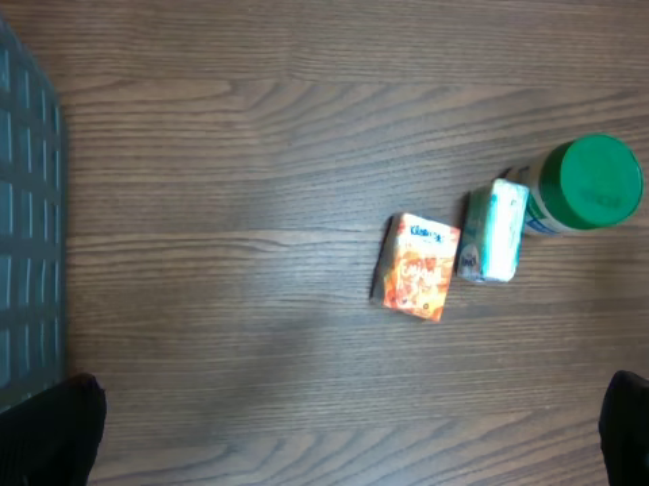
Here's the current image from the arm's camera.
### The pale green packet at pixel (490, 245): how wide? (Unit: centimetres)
4.7 centimetres

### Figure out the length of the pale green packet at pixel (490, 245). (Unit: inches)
It measures roughly 3.0 inches.

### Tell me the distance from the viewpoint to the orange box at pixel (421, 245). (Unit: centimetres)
Roughly 33.7 centimetres from the viewpoint.

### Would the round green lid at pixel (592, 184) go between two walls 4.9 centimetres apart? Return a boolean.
false

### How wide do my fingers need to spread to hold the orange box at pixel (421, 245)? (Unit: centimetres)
Around 5.5 centimetres across.

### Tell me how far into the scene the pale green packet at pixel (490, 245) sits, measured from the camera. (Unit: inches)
About 12.7 inches.

